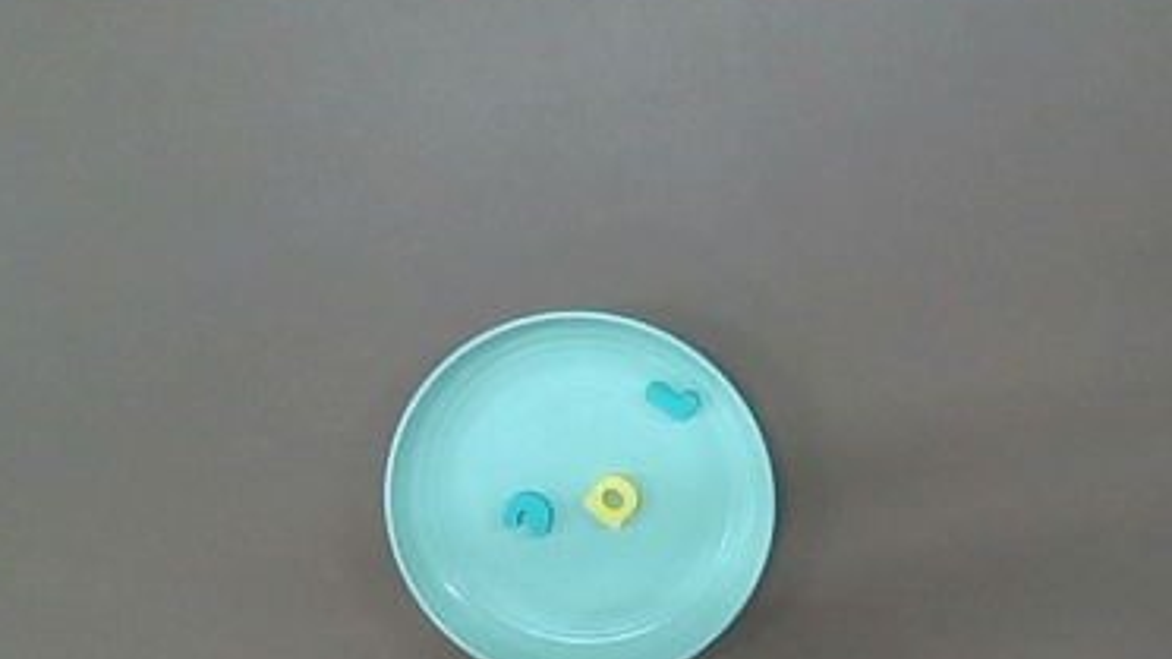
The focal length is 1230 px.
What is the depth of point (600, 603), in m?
0.652
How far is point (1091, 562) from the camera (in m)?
0.650
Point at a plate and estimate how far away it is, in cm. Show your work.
Position in the image: (578, 578)
Edge pixels: (385, 499), (773, 499)
Apparent size = 773 - 385 = 388 px
Physical size ~ 19.8 cm
Depth = focal length * physical size / apparent size = 1230 * 19.8 / 388 = 62.8 cm
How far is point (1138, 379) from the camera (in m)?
0.630
